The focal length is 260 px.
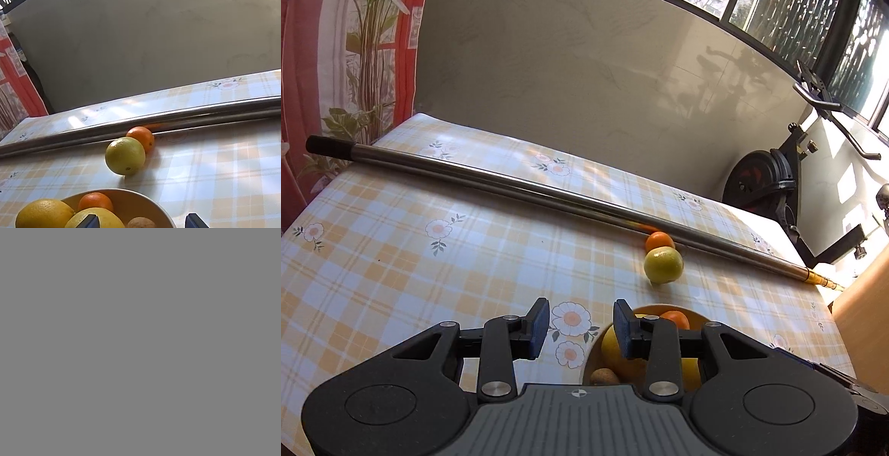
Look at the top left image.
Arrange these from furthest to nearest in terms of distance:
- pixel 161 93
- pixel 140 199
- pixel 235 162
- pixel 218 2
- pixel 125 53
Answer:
1. pixel 125 53
2. pixel 218 2
3. pixel 161 93
4. pixel 235 162
5. pixel 140 199

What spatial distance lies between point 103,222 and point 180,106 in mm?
292

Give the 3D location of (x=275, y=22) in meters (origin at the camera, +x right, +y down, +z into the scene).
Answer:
(0.709, -0.517, 1.214)

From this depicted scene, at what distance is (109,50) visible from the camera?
62.00 inches

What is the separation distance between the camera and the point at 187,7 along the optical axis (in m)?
1.33

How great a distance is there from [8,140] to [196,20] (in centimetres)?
112.6

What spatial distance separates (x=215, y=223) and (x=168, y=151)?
0.455ft

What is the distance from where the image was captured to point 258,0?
118.9 centimetres

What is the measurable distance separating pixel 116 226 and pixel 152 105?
12.64 inches

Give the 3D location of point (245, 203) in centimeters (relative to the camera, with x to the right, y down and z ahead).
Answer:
(9.7, 7.9, 21.7)

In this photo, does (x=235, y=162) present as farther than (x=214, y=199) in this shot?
Yes

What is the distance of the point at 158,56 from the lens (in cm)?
150.8

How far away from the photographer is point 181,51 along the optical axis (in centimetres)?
145.6

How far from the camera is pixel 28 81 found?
3.649 ft

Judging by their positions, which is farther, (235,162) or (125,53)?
(125,53)

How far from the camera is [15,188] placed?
1.282 feet

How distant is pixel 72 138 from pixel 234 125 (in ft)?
0.86

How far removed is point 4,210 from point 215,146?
0.32 m

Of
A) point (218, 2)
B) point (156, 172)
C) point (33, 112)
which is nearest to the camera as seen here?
point (156, 172)

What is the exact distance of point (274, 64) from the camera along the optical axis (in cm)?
131.7

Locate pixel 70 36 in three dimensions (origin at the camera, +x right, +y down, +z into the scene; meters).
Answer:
(-0.444, -0.510, 1.599)

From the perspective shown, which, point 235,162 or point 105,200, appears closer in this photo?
point 105,200

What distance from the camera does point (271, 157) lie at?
0.839 ft
